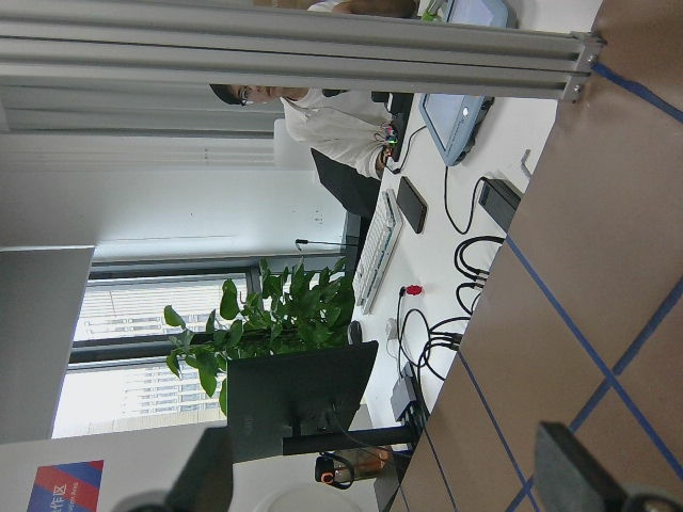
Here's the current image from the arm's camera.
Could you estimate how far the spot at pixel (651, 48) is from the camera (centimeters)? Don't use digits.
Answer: Forty-four centimetres
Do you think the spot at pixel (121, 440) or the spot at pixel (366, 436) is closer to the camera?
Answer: The spot at pixel (366, 436)
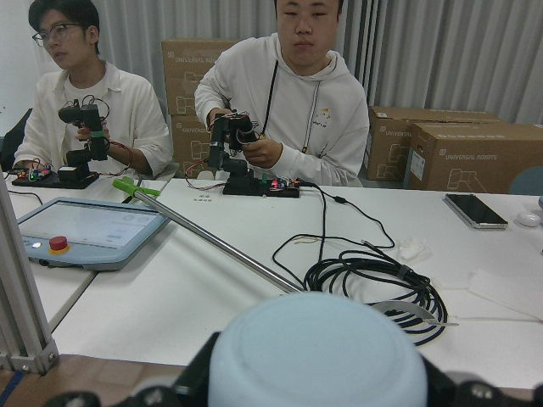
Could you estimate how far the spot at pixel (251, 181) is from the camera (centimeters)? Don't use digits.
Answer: One hundred two centimetres
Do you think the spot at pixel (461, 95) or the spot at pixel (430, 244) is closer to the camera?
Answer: The spot at pixel (430, 244)
